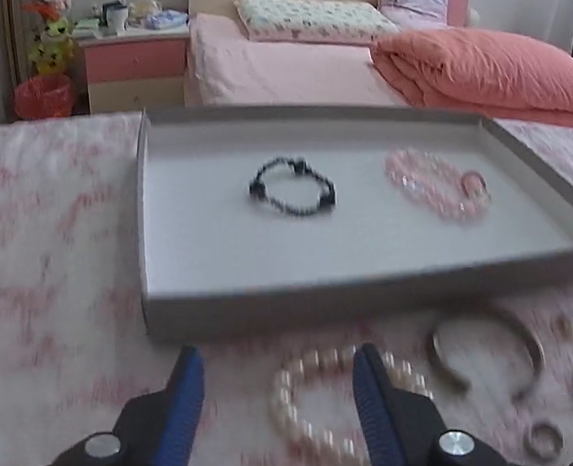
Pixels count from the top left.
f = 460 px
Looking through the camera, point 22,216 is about 274 millimeters away.
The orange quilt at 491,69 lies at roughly 1150 millimeters from the camera.
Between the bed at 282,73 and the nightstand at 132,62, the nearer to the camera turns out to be the bed.
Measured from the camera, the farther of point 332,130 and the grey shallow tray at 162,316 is point 332,130.
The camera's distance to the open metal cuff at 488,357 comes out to 220 millimeters.
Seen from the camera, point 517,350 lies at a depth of 225 millimeters.
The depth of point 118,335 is 209 millimeters.
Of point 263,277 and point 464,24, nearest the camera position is point 263,277.
